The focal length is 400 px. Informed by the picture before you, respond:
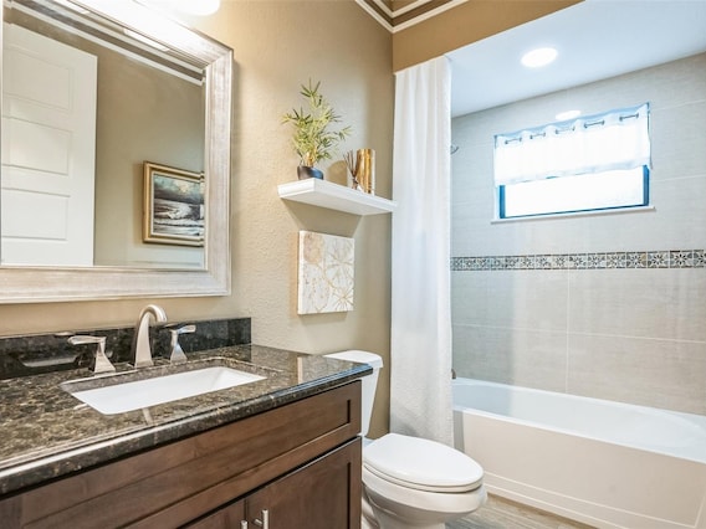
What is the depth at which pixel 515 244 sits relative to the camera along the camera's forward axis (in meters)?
2.87

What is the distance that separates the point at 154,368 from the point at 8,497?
1.96ft

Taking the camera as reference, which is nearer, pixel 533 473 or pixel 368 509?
pixel 368 509

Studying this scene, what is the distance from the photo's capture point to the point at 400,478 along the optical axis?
57.0 inches

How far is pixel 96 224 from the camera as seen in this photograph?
113cm

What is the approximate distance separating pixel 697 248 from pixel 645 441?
1.10 meters

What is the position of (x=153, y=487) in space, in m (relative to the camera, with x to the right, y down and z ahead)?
(-0.34, 0.38, 0.67)

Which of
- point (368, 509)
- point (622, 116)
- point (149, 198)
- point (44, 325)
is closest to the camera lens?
point (44, 325)

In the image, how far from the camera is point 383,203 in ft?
6.54

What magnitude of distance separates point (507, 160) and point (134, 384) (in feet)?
8.97

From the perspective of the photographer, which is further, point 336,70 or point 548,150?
point 548,150

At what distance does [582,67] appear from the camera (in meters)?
2.41

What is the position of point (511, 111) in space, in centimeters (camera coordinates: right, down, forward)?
(112, -109, 290)

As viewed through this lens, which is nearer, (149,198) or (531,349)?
(149,198)

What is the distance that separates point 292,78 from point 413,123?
815mm

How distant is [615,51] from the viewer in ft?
7.34

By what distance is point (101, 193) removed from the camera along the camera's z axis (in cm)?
115

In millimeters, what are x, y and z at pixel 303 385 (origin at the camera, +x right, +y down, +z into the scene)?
(-120, 292, 960)

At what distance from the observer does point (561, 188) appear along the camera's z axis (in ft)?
9.13

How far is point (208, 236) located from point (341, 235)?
2.58ft

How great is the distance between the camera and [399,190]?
2.33 meters

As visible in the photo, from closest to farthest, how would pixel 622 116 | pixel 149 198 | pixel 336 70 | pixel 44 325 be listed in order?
pixel 44 325 → pixel 149 198 → pixel 336 70 → pixel 622 116

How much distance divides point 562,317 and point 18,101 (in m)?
2.89
